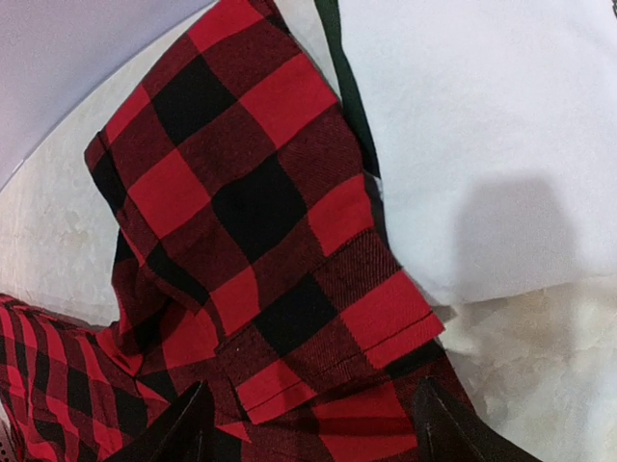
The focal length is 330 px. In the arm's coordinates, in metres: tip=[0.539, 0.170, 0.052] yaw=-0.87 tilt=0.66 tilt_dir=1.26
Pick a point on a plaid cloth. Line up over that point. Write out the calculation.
Plaid cloth: pixel (260, 286)
Where the gripper would land: (338, 375)
Error right in the picture ≈ -0.033 m
Error up in the picture ≈ 0.033 m
Picture right, in the arm's axes = (cos(yaw), sin(yaw)) = (cos(-0.87), sin(-0.87)) = (0.645, -0.764)
Picture up, in the arm's axes = (-sin(yaw), cos(yaw)) = (0.764, 0.645)
Move = error right × picture right + error up × picture up = -0.033 × (0.645, -0.764) + 0.033 × (0.764, 0.645) = (0.004, 0.046) m
Goal = tip + move = (0.539, 0.170) + (0.004, 0.046) = (0.543, 0.216) m
Distance to move = √(0.004² + 0.046²) = 0.046 m
Already lined up (within 0.02 m)? 0.046 ≥ 0.02, so no
